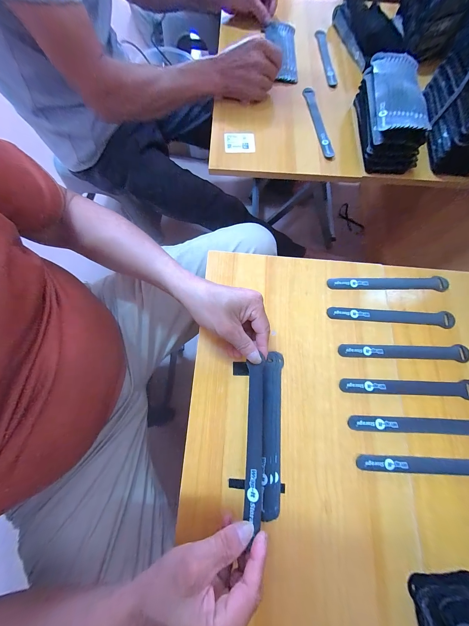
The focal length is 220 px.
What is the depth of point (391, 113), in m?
0.383
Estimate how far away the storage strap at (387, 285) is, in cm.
36.2
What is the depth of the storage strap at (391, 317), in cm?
34.6
